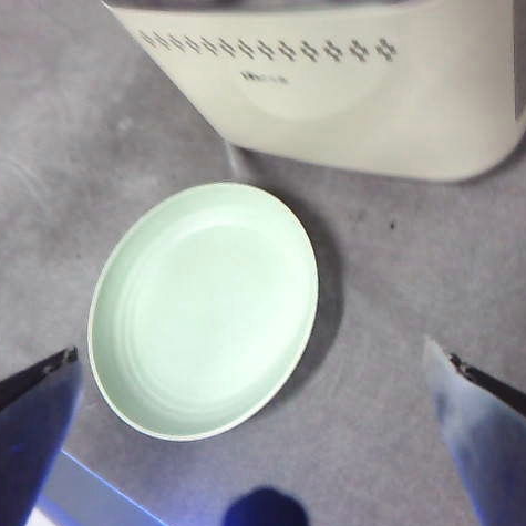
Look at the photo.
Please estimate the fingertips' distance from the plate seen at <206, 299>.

0.263 meters.

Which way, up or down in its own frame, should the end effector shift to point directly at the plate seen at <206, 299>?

Down.

